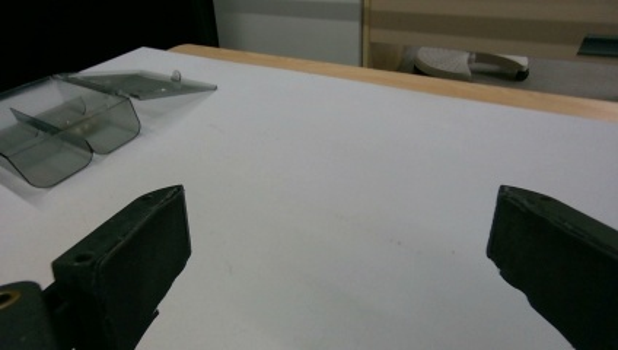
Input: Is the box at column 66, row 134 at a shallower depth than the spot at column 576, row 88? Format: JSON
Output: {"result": true}
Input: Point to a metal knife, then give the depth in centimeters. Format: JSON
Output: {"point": null, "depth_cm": null}
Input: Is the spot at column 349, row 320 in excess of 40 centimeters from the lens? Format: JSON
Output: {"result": false}
